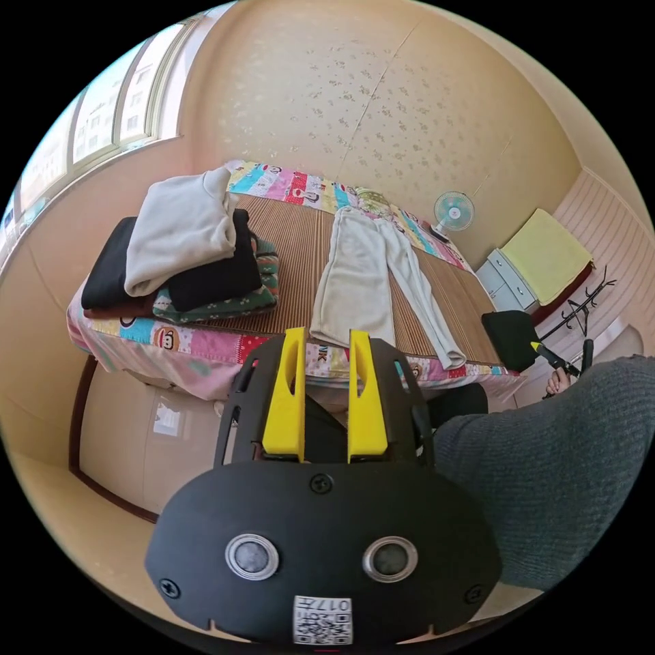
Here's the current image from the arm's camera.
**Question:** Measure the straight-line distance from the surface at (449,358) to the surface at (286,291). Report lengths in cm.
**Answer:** 76.4

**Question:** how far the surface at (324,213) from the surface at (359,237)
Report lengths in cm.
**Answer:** 34.8

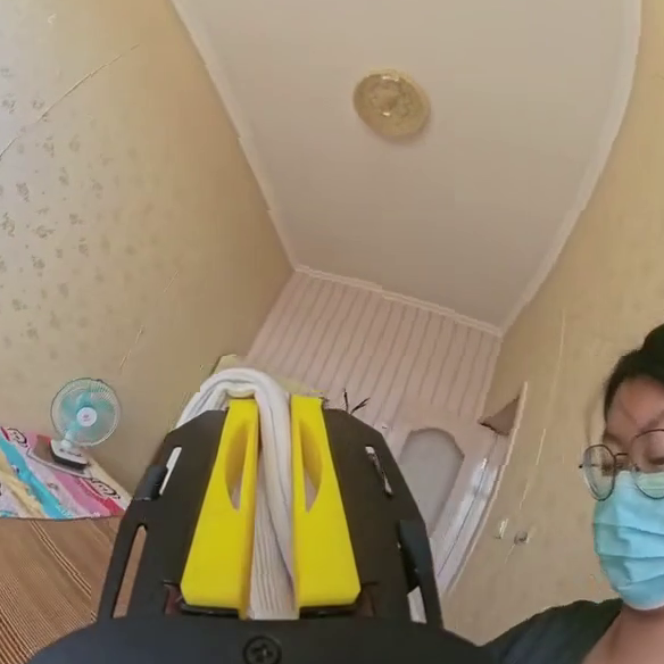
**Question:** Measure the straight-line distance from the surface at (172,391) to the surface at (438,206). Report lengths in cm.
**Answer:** 310.2

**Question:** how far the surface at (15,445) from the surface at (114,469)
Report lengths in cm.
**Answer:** 116.1

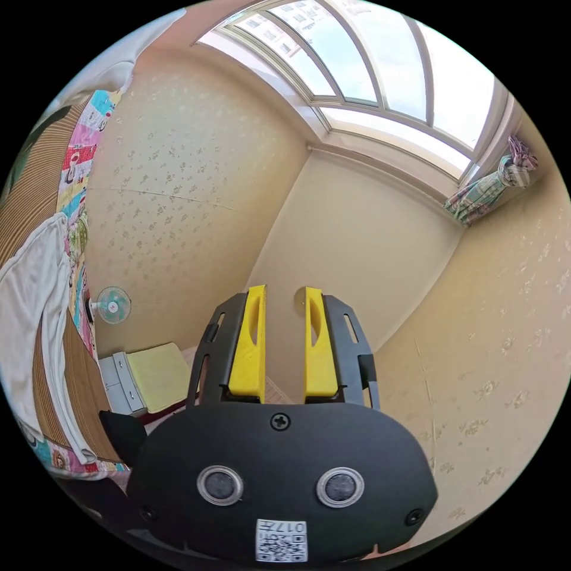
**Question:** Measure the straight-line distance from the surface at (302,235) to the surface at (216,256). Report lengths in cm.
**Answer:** 161.2

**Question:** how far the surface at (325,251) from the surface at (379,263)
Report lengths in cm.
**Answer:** 95.1

